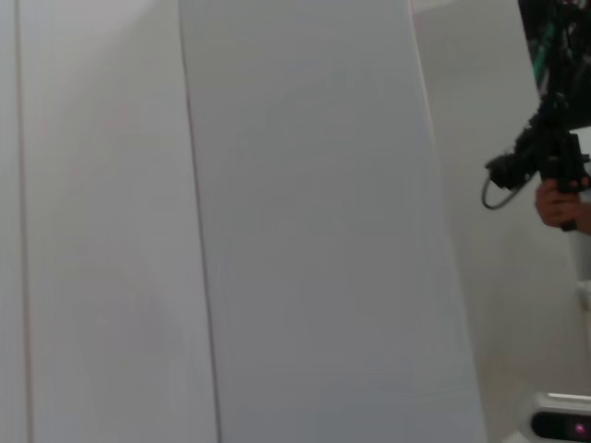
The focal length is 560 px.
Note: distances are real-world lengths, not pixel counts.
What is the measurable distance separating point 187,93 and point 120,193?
29.4cm

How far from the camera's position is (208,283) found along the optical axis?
926 millimetres

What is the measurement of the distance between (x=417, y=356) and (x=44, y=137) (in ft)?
1.94

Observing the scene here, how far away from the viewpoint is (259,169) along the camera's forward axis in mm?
933

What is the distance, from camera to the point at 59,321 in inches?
23.25

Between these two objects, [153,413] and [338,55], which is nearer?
[153,413]

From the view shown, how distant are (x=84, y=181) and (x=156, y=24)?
378mm

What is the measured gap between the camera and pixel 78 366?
605mm

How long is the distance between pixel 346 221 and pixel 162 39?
0.43 meters

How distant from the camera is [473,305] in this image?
1785 mm

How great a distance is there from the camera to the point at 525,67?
1.90 meters

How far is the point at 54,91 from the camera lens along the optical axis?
2.121ft

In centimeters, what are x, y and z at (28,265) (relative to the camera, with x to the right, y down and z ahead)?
(-25.9, 4.1, 56.2)

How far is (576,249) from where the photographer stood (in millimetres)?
1754

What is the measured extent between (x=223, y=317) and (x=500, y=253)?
1182mm

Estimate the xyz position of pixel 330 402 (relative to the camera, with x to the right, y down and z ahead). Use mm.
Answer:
(62, 272, 857)

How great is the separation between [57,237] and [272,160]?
1.335ft

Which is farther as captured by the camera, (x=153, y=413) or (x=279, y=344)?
(x=279, y=344)

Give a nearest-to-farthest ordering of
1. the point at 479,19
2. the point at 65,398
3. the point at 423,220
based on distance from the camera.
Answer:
the point at 65,398 < the point at 423,220 < the point at 479,19

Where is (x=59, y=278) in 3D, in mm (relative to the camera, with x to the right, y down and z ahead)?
(-243, 58, 601)

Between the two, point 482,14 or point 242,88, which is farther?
point 482,14

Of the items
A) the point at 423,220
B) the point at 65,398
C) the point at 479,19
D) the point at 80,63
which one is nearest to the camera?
the point at 65,398

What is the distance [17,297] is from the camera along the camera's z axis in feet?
1.78
